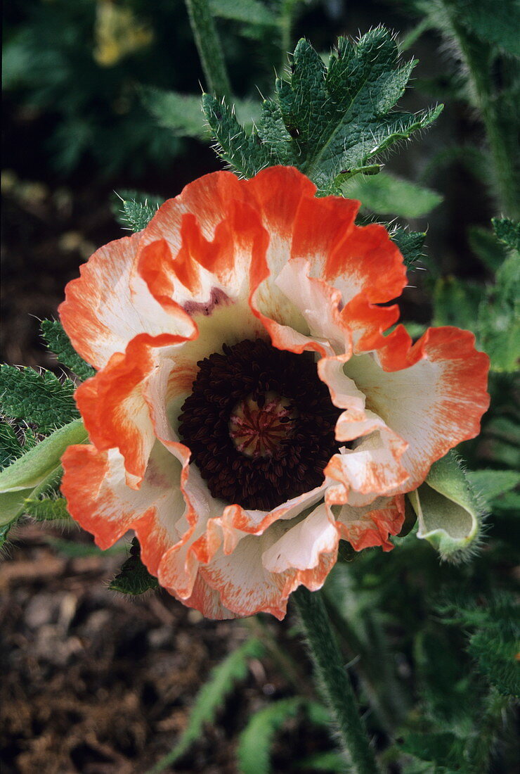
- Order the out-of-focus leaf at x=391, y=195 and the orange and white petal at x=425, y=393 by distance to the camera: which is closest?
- the orange and white petal
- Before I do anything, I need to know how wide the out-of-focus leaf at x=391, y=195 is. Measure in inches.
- 0.6 in
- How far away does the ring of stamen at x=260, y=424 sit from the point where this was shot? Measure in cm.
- 32.0 cm
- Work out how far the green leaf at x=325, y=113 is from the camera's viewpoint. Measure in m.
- 0.307 m
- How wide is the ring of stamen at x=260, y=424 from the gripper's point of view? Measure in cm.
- 4.5 cm
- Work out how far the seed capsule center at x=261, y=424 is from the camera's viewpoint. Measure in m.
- 0.319 m
